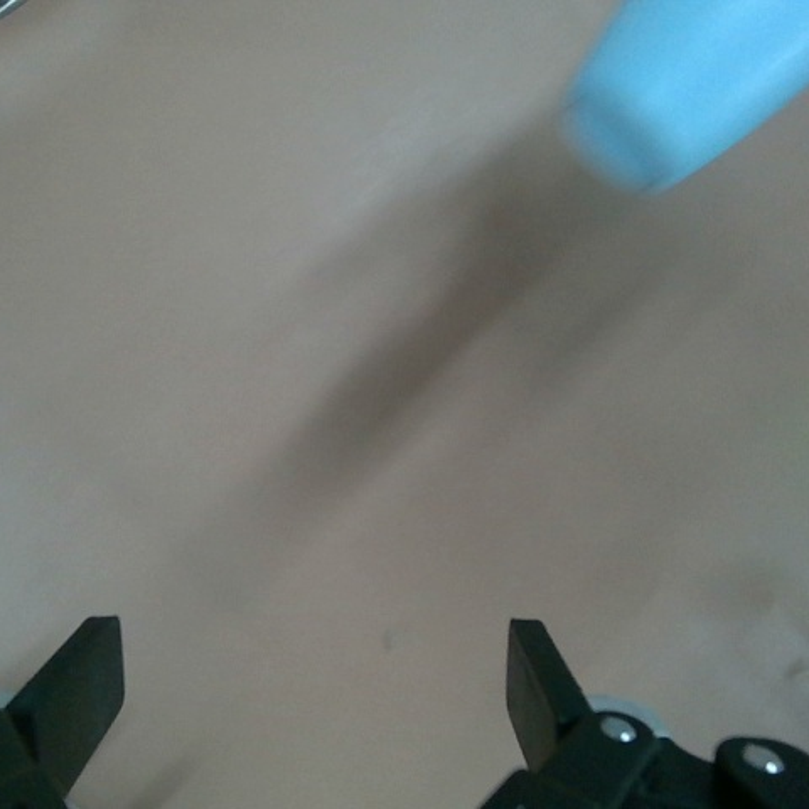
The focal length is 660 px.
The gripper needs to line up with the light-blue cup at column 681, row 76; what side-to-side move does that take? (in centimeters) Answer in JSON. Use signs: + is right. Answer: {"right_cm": 17}
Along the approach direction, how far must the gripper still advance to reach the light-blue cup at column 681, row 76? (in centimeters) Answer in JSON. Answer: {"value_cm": 18}
